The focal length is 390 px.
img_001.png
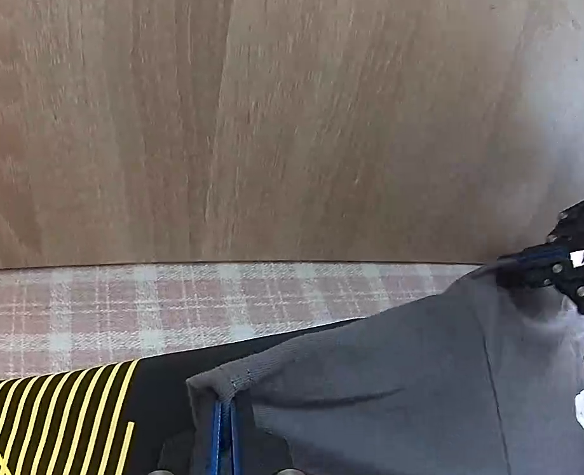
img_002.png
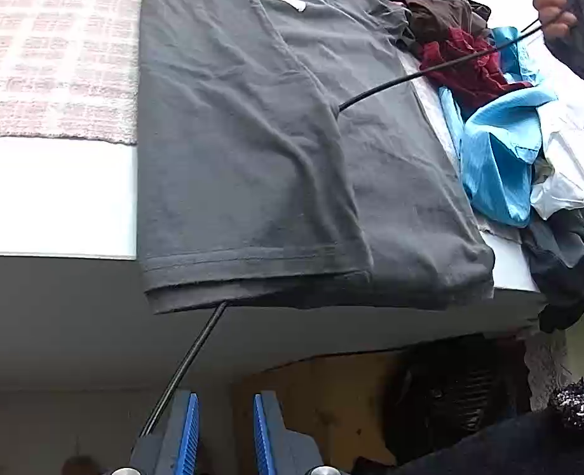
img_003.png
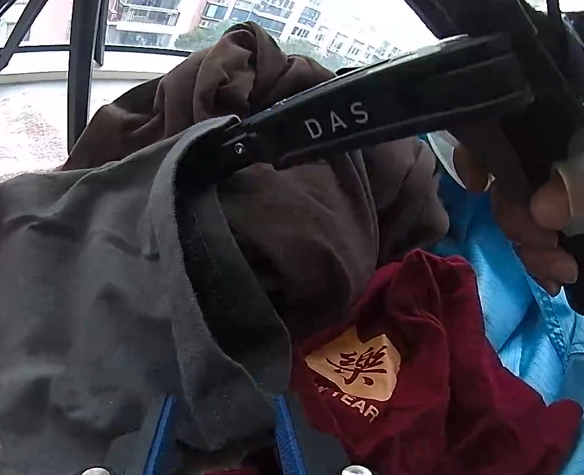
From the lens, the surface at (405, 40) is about 670mm away.
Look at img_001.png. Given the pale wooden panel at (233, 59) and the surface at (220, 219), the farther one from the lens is the surface at (220, 219).
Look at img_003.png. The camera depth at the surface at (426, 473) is 128mm.
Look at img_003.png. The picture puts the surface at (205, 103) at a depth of 211mm.
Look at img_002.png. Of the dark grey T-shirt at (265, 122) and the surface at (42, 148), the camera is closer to the surface at (42, 148).
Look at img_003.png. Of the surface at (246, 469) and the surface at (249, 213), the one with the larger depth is the surface at (249, 213).
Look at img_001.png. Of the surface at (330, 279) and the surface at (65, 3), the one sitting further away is the surface at (330, 279).
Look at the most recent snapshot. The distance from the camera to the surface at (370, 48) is 647mm.
